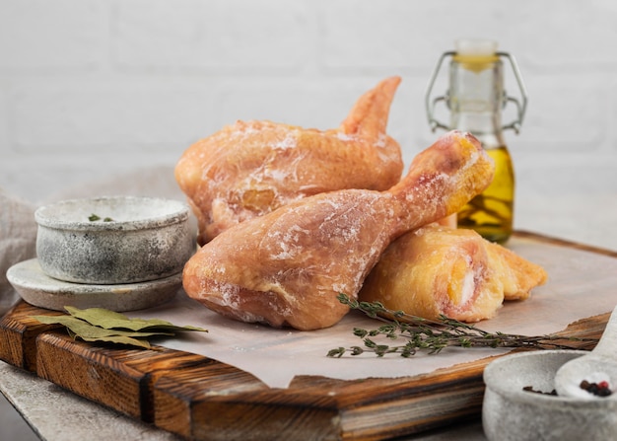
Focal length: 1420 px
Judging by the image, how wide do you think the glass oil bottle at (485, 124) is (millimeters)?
53 millimeters
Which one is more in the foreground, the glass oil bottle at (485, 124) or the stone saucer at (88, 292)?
the stone saucer
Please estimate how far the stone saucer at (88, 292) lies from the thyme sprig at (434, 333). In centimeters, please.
17.3 centimeters
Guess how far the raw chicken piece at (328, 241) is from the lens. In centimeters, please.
66.7 centimeters
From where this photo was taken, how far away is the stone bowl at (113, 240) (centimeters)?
70.0 centimeters
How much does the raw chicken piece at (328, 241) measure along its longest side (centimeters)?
15.2 centimeters
